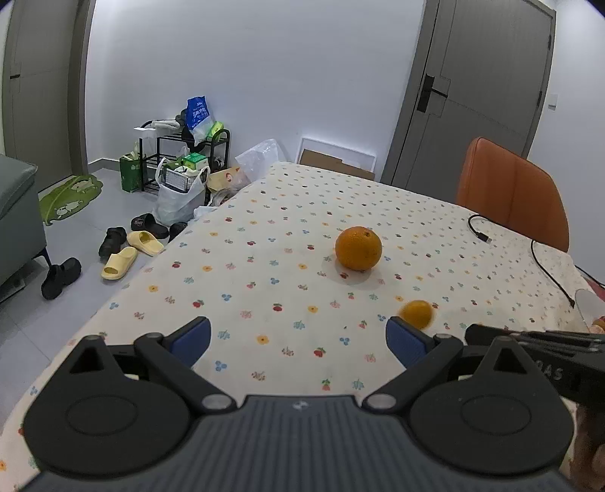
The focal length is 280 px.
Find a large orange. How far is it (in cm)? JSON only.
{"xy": [358, 246], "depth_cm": 23.7}
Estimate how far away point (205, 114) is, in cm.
153.8
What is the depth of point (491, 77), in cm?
111.3
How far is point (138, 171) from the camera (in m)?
1.715
